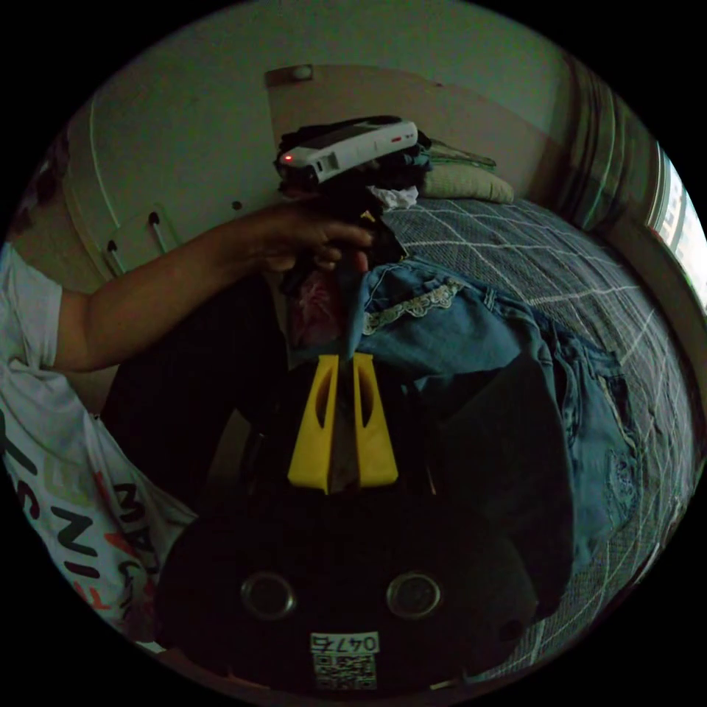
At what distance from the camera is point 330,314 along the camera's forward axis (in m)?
0.286

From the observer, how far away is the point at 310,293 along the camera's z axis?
311 millimetres

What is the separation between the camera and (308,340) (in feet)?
0.896

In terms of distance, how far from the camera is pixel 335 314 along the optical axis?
283 millimetres

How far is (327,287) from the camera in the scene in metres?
0.309

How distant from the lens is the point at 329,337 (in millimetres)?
268

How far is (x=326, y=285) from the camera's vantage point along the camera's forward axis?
31.1 cm
